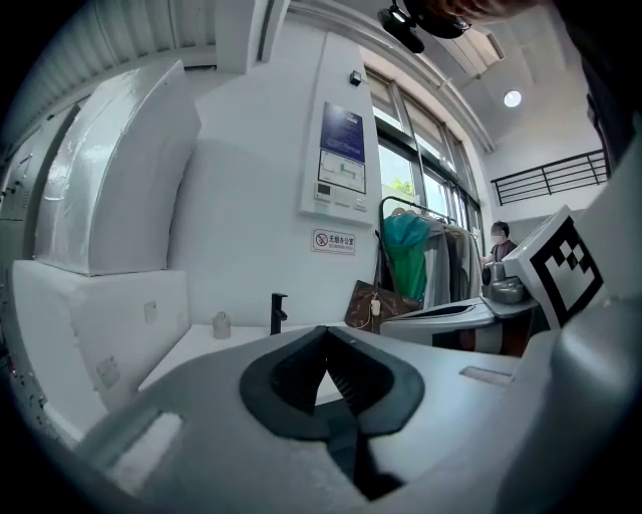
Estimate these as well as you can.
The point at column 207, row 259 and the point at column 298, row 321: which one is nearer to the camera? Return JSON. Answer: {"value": "point at column 207, row 259"}
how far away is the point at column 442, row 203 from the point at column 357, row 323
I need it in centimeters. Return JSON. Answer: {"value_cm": 231.0}
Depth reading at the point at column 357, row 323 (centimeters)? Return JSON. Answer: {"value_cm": 69.9}
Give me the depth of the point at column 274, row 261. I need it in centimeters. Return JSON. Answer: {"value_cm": 65.2}
